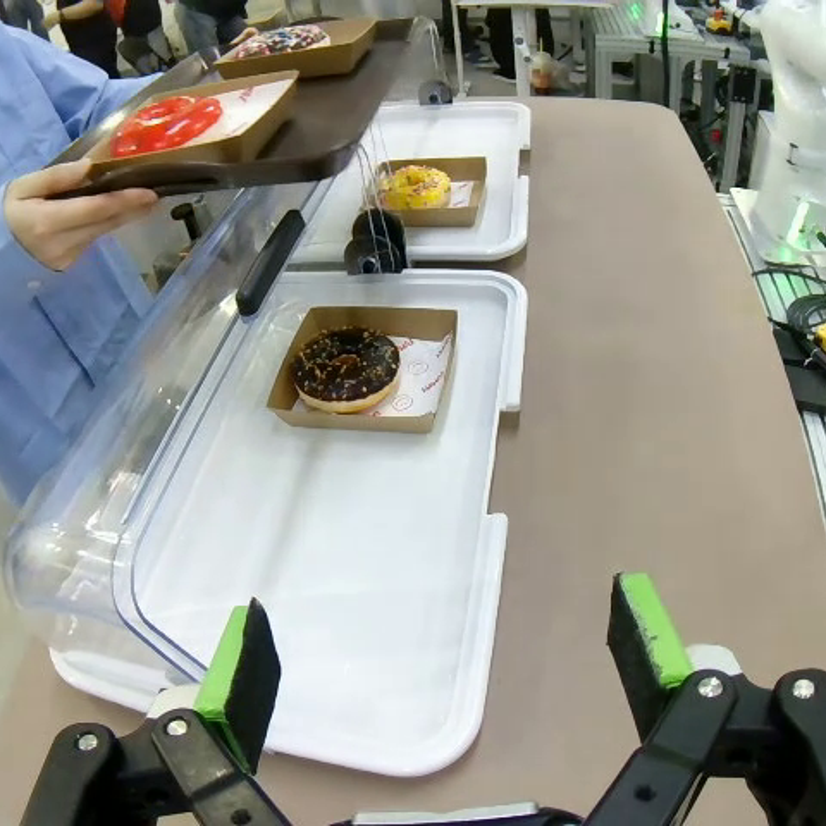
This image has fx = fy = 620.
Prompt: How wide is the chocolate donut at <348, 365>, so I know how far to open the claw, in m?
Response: About 0.090 metres

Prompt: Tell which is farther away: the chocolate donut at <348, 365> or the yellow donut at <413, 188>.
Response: The yellow donut

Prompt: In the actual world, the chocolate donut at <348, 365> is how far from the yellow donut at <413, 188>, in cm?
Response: About 30.7 centimetres

